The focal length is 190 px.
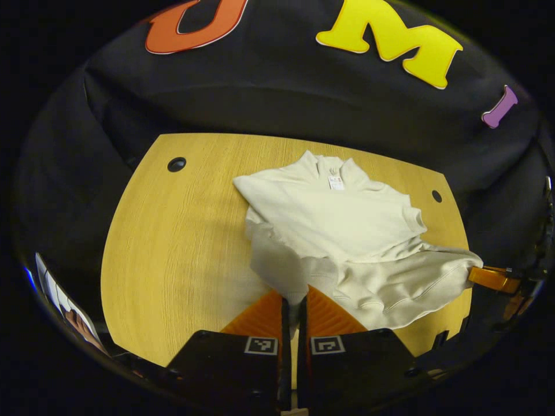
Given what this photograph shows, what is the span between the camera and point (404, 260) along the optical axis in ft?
0.991

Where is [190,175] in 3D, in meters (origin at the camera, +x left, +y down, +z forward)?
(0.207, -0.086, 0.397)

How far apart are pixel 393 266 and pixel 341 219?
156 millimetres

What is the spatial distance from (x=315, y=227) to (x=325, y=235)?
0.92 inches

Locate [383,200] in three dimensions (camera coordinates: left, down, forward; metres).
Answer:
(-0.224, -0.019, 0.349)

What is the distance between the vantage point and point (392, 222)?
0.329 metres

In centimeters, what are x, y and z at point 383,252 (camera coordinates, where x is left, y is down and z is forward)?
(-19.9, 9.6, 30.2)

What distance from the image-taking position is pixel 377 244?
0.308 metres

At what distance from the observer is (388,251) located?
0.302m

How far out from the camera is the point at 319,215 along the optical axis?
0.327m

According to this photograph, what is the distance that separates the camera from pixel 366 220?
33.0cm

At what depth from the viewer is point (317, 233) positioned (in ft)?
1.037

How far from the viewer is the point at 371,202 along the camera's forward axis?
345 mm

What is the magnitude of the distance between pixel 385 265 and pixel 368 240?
0.071 m

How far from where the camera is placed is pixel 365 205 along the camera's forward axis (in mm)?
341

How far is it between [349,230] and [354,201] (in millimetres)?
68
